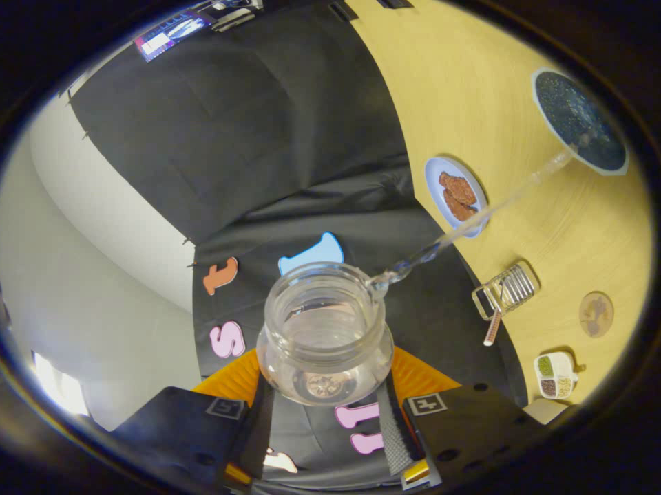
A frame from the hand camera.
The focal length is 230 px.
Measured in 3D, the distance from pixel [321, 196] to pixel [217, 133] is 66 centimeters.
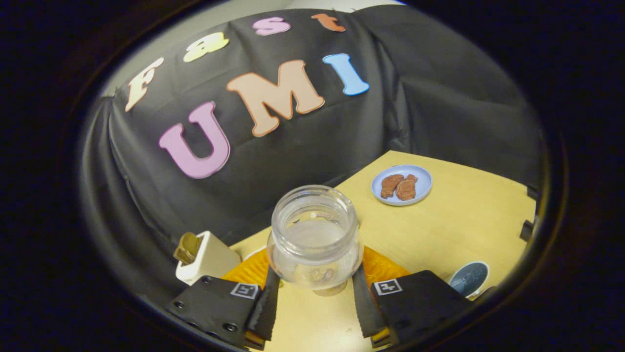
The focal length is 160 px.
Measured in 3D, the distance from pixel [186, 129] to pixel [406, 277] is 76 centimeters.
